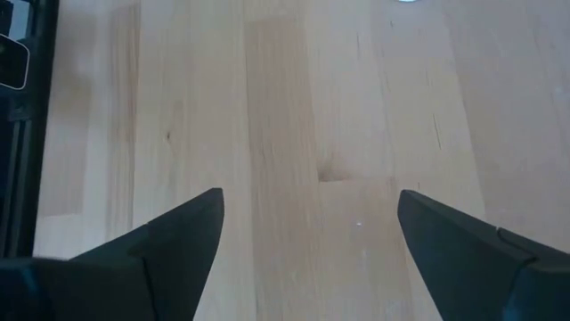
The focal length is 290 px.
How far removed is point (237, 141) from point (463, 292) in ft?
0.526

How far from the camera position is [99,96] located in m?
0.239

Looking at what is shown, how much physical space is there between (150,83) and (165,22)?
5.4 cm

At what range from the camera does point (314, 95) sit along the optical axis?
20.0 cm

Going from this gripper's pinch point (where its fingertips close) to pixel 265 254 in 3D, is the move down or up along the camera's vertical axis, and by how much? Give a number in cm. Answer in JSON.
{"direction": "down", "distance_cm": 4.1}

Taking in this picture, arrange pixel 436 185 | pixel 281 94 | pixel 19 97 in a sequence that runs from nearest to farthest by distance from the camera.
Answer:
pixel 436 185 → pixel 281 94 → pixel 19 97

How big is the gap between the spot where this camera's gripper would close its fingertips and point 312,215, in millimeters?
77

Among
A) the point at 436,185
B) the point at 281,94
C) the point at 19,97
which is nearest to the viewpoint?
the point at 436,185

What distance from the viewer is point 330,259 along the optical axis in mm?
176

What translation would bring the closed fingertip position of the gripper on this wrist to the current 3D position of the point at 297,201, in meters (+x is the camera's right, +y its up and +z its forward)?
(-0.003, -0.008, 0.079)

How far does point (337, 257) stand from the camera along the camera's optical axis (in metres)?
0.176

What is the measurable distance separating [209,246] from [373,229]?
11.3 cm

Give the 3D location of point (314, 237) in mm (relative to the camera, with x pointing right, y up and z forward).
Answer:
(19, -47, 181)

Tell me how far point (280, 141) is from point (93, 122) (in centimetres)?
15.9

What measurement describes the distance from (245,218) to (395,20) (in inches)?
6.63

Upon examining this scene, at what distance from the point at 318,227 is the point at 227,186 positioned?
0.221 feet

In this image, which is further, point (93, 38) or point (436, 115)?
point (93, 38)

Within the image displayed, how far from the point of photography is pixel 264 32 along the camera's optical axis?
218mm

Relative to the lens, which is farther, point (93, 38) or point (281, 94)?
point (93, 38)

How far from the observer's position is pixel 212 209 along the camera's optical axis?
0.314ft

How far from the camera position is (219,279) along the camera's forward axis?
188 millimetres

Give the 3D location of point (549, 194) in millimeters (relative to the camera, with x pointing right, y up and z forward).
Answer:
(146, -18, 159)

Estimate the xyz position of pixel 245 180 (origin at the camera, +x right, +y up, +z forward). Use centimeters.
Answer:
(-2.7, -1.3, 19.8)

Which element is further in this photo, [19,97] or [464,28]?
[19,97]

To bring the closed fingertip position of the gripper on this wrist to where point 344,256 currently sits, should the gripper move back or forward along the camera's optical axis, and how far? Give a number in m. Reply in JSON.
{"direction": "forward", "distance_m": 0.066}

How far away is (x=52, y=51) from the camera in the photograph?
26.1 centimetres

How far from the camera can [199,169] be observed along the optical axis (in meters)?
0.207
